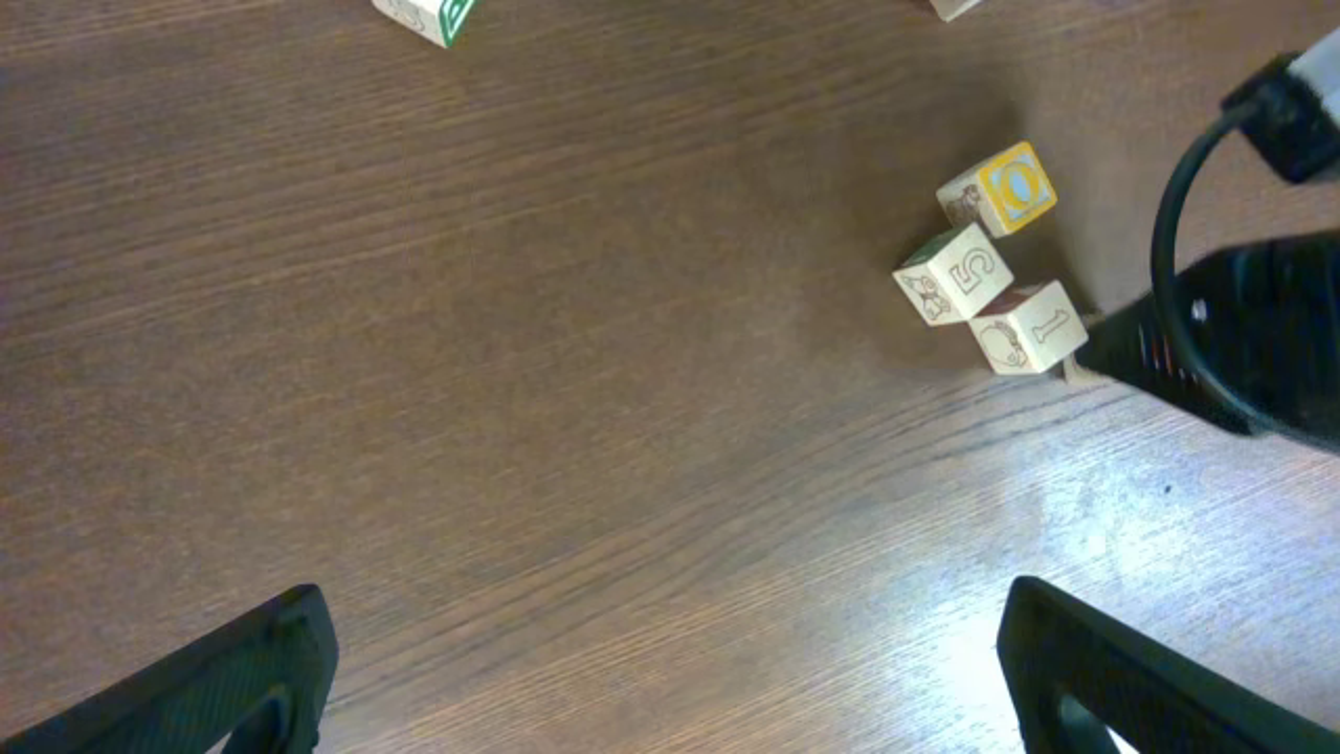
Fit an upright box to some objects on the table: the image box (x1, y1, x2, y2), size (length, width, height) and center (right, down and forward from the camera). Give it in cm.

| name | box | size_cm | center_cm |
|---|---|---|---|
| white wooden block | [894, 224, 1013, 327] | [3.4, 3.3, 3.0] | [12.1, -4.4, 29.7] |
| white wooden block | [936, 142, 1057, 239] | [3.3, 3.3, 3.0] | [14.4, -8.0, 30.2] |

